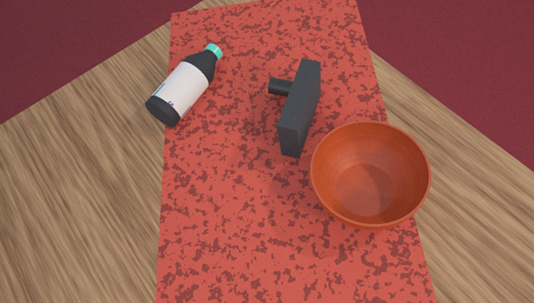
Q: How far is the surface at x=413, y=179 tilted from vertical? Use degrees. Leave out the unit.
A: 33
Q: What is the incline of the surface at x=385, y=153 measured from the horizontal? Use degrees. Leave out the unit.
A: 50
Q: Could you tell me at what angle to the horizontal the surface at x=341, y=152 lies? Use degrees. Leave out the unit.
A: 52
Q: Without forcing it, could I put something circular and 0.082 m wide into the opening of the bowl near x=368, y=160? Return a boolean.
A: True
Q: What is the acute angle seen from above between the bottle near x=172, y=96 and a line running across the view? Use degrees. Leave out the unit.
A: 57
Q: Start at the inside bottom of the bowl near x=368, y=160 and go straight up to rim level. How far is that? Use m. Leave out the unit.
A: 0.062
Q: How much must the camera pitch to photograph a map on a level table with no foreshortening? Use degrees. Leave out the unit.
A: 30
